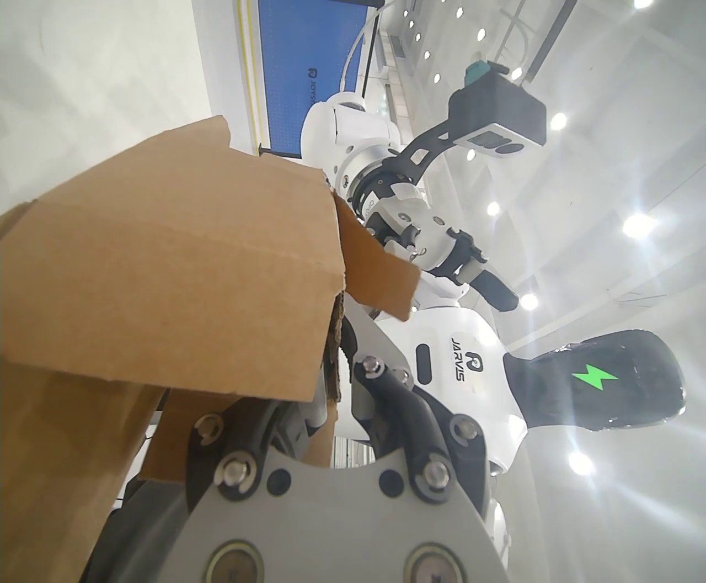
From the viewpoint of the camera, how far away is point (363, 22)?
2088 mm

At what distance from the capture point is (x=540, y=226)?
4049mm

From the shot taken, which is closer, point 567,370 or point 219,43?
point 567,370

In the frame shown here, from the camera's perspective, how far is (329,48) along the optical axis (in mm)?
2273

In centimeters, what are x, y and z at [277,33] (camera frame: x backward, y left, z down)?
(-220.3, 53.5, -232.9)

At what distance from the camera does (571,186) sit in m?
3.650

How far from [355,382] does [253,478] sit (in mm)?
42

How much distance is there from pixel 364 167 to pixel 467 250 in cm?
11.8

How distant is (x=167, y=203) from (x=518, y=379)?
1.907 feet

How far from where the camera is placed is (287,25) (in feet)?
7.035

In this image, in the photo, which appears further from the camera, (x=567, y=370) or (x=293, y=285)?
(x=567, y=370)

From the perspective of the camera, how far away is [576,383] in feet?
1.411

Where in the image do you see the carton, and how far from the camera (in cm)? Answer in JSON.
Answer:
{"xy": [166, 265], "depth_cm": 5.7}

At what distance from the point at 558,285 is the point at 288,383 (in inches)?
196.73

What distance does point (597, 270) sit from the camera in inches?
132.17

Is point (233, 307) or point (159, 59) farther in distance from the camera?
point (159, 59)

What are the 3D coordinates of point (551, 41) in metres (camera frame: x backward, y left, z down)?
(-3.599, -3.307, -3.921)

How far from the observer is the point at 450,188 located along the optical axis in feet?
19.183
